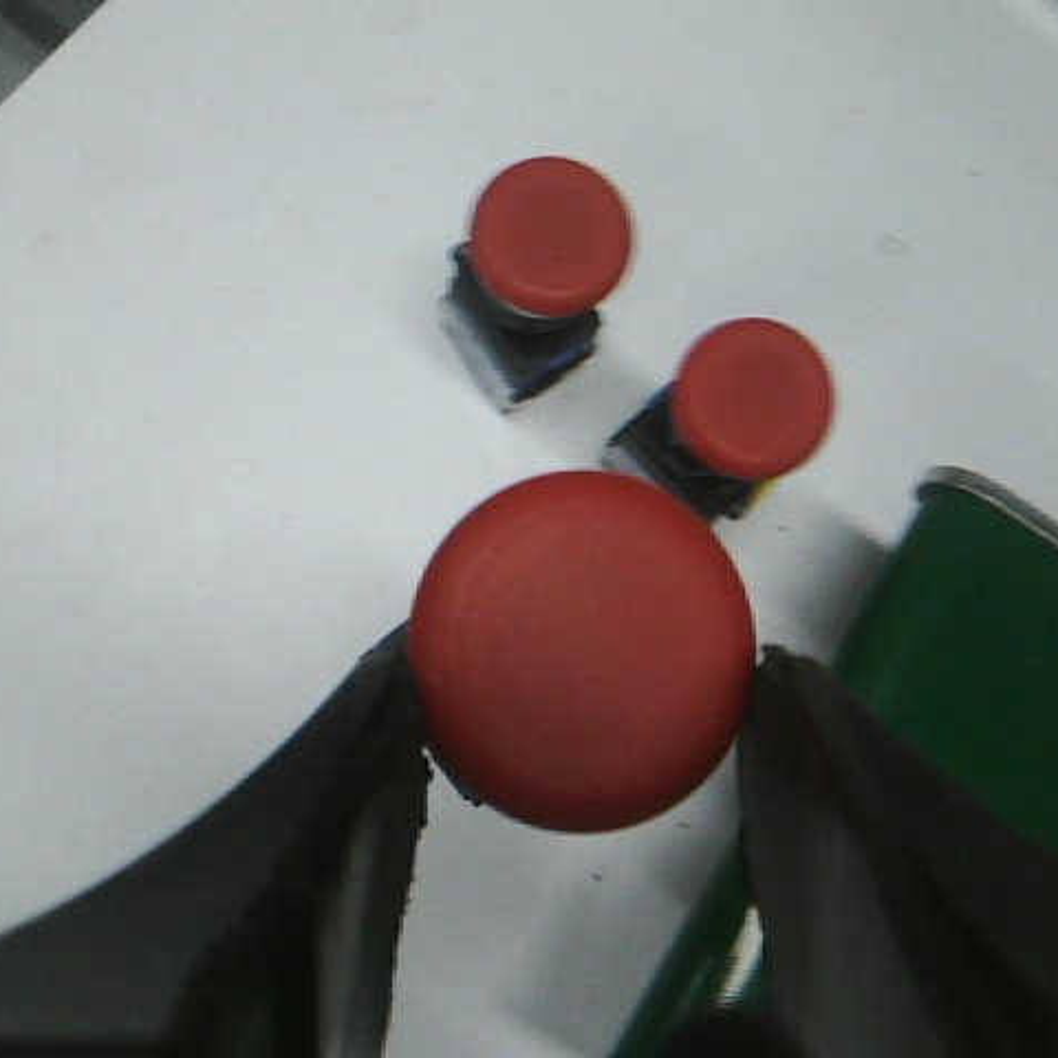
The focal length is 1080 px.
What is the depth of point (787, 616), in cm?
31.2
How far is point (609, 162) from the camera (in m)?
0.335
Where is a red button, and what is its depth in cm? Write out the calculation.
Location: (580, 633)
Endpoints: (538, 479), (630, 822)
Size in the image = √((630 − 538)² + (822 − 479)²) = 355 px
Physical size ≈ 4.0 cm
Distance = focal length × physical size / size in the image = 1080 × 4.0 / 355 = 12.2 cm
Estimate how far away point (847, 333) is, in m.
0.336
